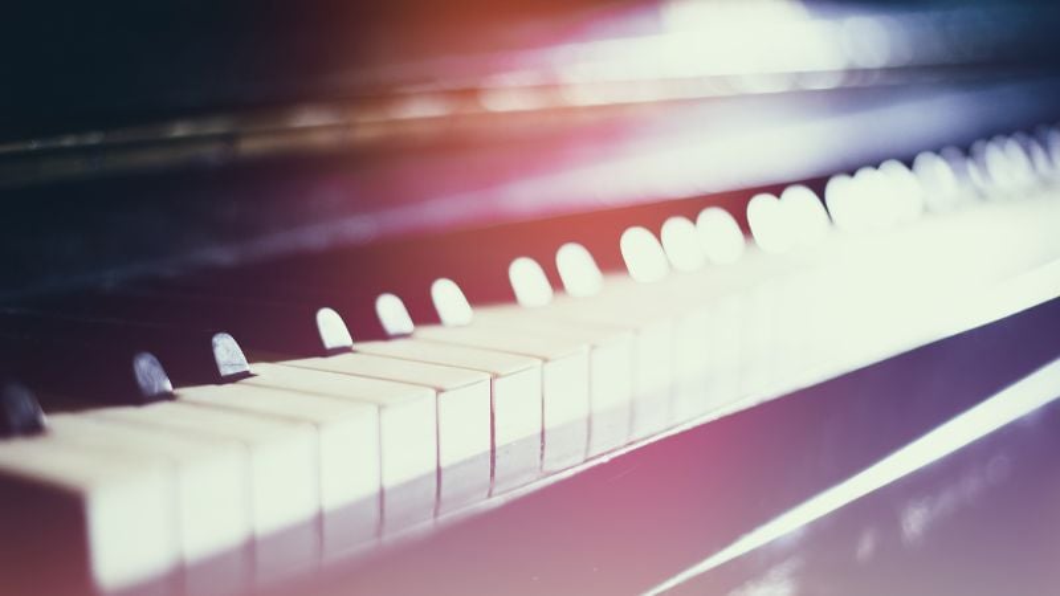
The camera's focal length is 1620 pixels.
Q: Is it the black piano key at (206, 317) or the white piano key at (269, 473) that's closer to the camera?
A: The white piano key.
